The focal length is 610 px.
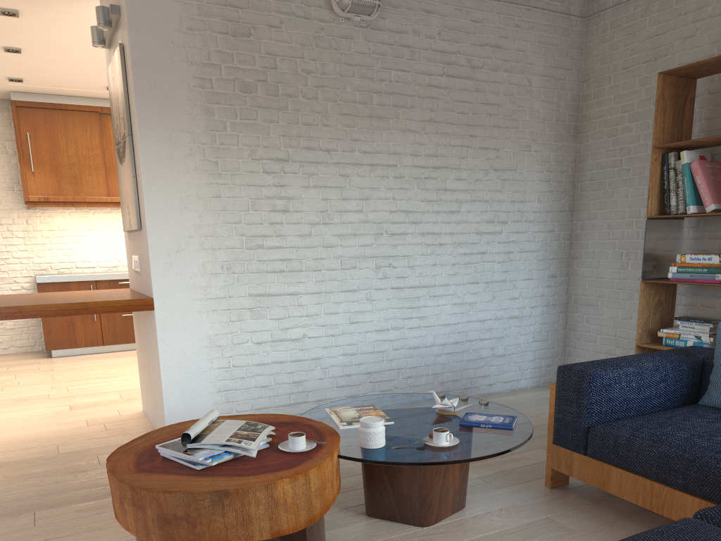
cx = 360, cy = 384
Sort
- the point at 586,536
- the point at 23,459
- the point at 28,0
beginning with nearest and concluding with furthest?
the point at 586,536 < the point at 23,459 < the point at 28,0

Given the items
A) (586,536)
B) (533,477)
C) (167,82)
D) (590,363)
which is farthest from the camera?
(167,82)

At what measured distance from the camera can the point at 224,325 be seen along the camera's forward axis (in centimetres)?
382

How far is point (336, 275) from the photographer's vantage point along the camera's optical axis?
410cm

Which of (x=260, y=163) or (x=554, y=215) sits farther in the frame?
(x=554, y=215)

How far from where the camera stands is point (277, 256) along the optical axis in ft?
12.8

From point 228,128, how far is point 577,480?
278cm

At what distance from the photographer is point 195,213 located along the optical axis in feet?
11.8

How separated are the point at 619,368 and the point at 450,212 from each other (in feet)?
6.73

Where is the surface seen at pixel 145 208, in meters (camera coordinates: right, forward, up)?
(-1.22, 3.48, 1.00)

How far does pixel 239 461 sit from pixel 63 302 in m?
1.86

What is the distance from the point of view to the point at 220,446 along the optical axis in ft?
7.29

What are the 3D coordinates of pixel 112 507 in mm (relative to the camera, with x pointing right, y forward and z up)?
(-1189, 2940, -587)

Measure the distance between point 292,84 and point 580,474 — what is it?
280 centimetres

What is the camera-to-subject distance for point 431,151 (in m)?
4.26

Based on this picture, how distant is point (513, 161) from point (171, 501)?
12.3 feet

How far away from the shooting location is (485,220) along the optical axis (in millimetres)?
4580

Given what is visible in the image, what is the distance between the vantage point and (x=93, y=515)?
285cm

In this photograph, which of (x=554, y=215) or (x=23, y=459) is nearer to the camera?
(x=23, y=459)

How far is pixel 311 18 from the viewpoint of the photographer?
12.2 feet

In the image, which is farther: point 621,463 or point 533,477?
point 533,477

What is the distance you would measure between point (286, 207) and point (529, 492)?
2257 mm

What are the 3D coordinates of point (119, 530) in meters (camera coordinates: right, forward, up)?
(-1.06, 2.71, -0.64)
